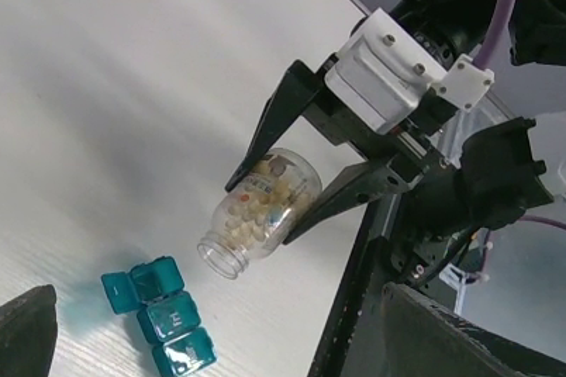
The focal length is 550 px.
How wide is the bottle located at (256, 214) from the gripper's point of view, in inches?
Roughly 1.9 inches
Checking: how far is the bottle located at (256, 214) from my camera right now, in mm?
Roughly 366 millimeters
